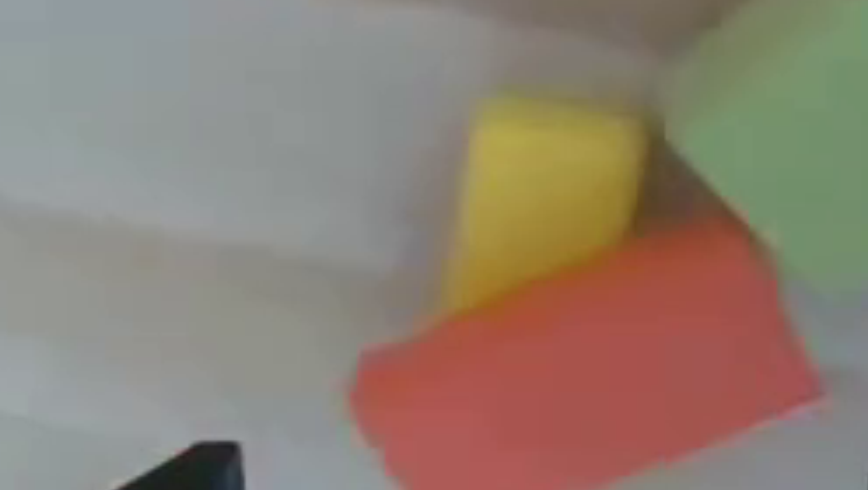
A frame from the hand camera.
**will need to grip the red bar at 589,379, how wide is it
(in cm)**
About 3.1cm.

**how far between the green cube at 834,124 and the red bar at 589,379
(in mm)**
About 47mm.

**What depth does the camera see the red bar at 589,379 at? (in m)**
About 0.159m.

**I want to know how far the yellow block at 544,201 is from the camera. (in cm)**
About 16.5cm.

